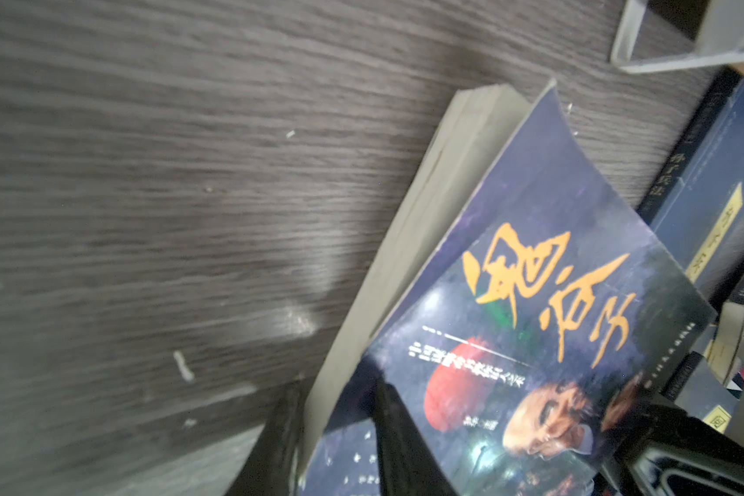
Operator: For the TCP to reach the book at column 550, row 316, what translation is needed in the TCP frame?
Robot: 7.7 centimetres to the right, 1.7 centimetres up, 2.0 centimetres forward
